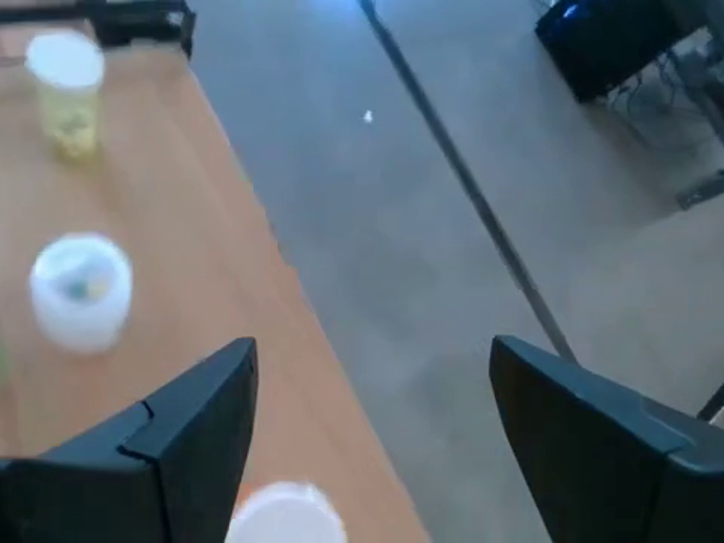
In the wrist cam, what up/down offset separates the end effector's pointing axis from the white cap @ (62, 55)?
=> 68 millimetres up in the wrist view.
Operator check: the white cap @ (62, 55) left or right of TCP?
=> I'm going with left.
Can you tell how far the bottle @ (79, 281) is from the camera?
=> Approximately 179 millimetres.
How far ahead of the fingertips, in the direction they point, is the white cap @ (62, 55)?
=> Something like 111 millimetres.
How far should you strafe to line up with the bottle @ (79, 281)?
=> 105 millimetres left, more or less.
